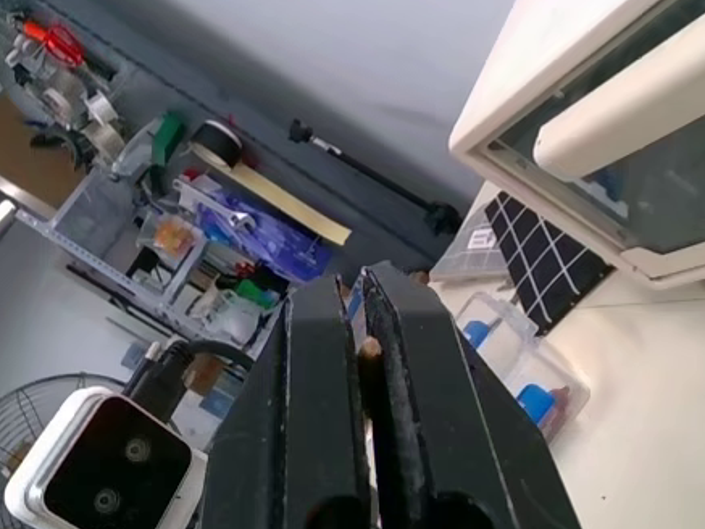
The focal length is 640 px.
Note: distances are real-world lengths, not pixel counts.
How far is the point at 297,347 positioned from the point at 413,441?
0.018 m

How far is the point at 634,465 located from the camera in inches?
15.47

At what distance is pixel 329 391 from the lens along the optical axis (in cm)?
6.9

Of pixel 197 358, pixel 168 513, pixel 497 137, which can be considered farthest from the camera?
pixel 497 137

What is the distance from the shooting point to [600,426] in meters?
0.442

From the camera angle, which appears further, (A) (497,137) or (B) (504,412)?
(A) (497,137)

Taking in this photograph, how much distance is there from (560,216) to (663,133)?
143mm

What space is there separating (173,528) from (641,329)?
14.31 inches

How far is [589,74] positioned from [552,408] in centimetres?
23.6

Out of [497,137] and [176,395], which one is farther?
[497,137]

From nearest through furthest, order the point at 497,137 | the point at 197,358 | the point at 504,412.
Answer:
the point at 504,412, the point at 197,358, the point at 497,137

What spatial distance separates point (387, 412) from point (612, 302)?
47.9 cm

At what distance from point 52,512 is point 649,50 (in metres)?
0.295

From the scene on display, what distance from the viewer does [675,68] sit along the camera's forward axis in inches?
9.52

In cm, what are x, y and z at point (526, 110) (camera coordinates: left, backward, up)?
(-9.4, -34.7, 8.4)

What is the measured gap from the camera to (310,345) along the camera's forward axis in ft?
0.247

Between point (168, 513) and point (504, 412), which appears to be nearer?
point (504, 412)

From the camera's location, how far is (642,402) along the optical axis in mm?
420

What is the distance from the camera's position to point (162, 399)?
23.6 centimetres

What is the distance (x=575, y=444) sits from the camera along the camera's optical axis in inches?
17.85

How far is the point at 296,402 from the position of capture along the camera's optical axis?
6.7 cm

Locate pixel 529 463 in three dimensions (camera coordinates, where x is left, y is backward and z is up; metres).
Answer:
(-0.018, -0.066, -0.020)

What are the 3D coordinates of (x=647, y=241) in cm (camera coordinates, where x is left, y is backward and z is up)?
(-18.0, -39.8, 1.5)
